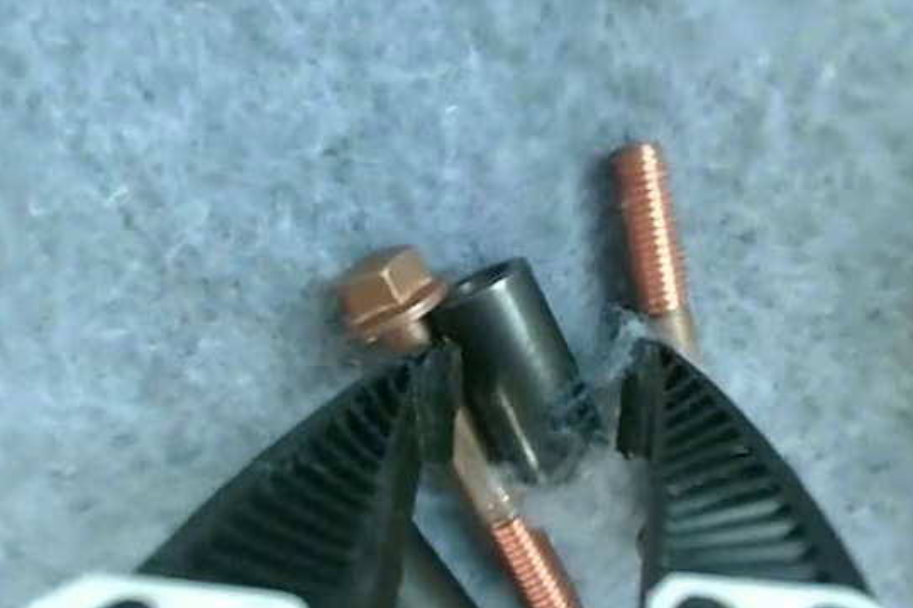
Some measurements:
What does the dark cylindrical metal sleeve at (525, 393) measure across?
1.7 centimeters
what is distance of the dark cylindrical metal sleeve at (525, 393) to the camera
11.5 centimeters
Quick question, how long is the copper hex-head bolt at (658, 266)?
3.3 centimeters
